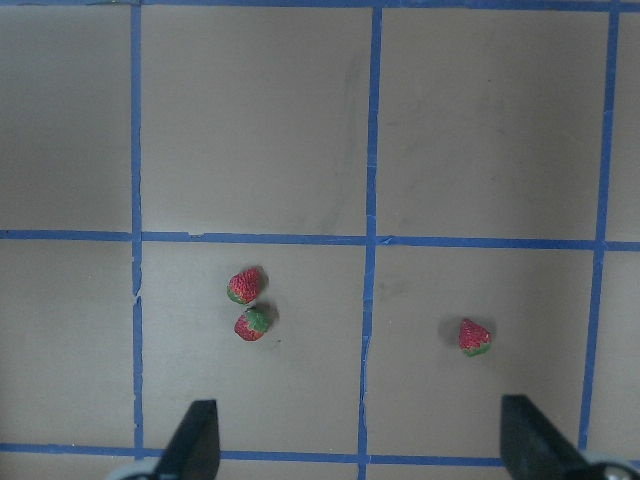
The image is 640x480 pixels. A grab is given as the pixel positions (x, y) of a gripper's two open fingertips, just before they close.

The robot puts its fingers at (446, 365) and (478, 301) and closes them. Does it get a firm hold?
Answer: Yes

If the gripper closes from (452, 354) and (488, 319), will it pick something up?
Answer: Yes

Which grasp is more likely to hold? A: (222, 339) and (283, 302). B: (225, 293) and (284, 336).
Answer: A

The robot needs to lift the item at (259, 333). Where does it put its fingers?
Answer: [[222, 323], [285, 322]]

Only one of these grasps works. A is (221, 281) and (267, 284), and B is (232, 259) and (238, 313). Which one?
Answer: A

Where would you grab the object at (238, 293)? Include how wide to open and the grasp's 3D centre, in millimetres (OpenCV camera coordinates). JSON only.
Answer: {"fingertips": [[212, 280], [276, 292]], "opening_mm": 67, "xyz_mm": [-79, 46, 480]}

